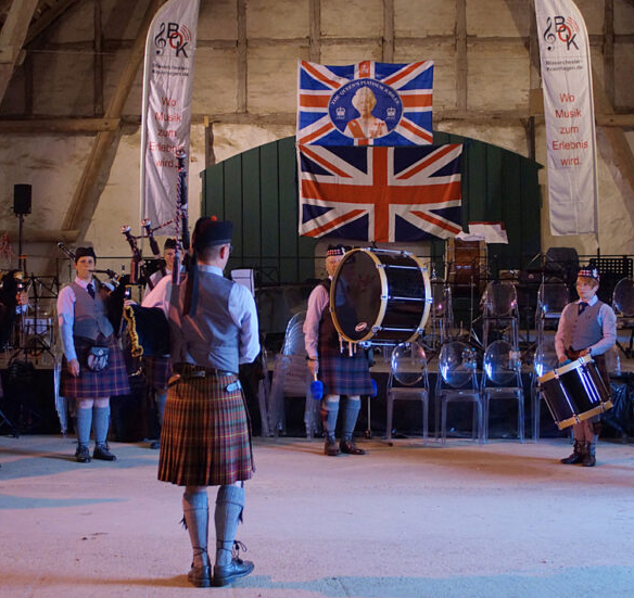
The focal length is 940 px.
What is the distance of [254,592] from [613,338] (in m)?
3.80

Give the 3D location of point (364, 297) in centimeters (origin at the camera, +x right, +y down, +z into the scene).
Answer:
(28, -1, 552)

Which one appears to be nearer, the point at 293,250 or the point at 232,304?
the point at 232,304

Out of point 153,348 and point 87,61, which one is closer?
point 153,348

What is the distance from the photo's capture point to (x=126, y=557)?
412 centimetres

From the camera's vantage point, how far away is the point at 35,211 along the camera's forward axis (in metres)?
13.3

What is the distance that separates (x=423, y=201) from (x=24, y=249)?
5.68 metres

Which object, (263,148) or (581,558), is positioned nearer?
(581,558)

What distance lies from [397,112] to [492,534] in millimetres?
7374

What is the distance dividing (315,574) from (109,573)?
2.80 feet

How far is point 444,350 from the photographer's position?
303 inches

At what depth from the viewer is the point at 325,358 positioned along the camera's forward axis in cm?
687

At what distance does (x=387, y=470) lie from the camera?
248 inches

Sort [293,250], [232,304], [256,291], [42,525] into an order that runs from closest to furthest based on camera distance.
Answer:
[232,304] < [42,525] < [256,291] < [293,250]

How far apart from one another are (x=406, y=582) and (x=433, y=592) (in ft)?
0.54

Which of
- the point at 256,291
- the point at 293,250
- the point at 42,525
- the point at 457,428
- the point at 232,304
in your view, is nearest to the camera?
the point at 232,304

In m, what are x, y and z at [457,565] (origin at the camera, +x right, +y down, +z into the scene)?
(0.60, 1.14, 3.99)

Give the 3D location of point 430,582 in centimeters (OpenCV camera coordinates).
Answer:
(46, 114, 375)

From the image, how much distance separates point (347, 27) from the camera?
13.1 meters

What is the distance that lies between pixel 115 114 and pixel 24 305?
17.3 feet

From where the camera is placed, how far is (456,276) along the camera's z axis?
36.1ft

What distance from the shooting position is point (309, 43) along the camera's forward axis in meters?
13.1

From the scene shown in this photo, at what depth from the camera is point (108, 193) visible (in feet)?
43.4
